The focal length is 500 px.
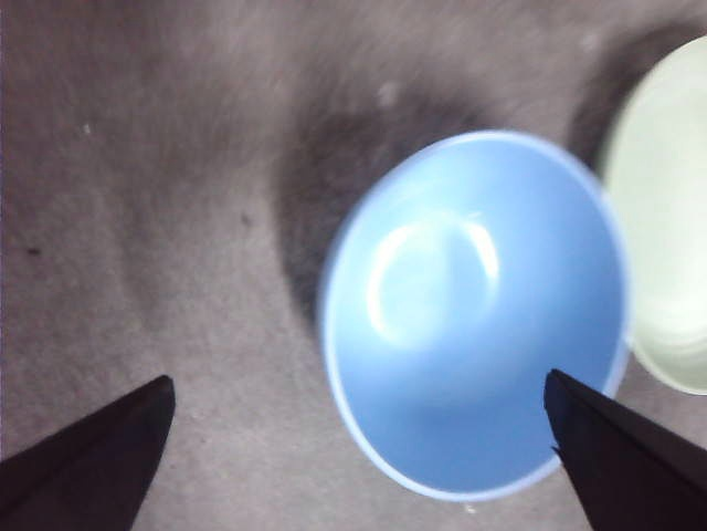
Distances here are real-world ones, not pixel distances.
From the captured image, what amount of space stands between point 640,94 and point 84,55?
0.800 ft

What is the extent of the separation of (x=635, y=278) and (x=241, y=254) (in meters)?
0.218

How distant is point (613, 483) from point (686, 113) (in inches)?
10.67

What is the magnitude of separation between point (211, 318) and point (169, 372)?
0.026 metres

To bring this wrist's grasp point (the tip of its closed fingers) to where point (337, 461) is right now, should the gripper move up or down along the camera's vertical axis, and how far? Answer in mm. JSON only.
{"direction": "down", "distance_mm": 60}

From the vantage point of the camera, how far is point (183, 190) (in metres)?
0.194

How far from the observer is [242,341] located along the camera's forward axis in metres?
0.207

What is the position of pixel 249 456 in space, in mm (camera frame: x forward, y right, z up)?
(213, -48, -80)

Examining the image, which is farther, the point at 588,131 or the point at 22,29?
the point at 588,131

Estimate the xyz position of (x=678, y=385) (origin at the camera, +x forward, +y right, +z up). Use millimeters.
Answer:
(274, 172, -65)

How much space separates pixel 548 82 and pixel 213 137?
0.555 feet

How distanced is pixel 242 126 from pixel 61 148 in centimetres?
6.4

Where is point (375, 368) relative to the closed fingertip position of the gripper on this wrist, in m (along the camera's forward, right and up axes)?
(0.100, 0.005, -0.016)

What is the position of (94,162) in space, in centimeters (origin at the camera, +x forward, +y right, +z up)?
(18.2, -9.6, 3.8)

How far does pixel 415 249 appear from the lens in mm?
227

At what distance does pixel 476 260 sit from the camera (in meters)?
0.238

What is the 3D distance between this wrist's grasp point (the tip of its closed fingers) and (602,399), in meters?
0.052

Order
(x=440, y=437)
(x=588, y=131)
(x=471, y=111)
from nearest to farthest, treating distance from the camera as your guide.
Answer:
(x=440, y=437)
(x=471, y=111)
(x=588, y=131)

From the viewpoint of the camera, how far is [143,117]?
0.187 meters

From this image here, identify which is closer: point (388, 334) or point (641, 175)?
point (388, 334)

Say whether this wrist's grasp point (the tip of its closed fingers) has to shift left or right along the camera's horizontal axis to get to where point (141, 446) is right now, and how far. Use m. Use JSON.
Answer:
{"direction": "left", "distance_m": 0.047}

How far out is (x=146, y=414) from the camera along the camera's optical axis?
0.107 meters

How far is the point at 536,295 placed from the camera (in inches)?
9.35

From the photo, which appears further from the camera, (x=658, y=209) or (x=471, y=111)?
(x=658, y=209)

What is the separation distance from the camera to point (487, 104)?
0.244 m

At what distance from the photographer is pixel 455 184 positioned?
0.703 ft

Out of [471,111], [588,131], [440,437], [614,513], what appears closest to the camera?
[614,513]
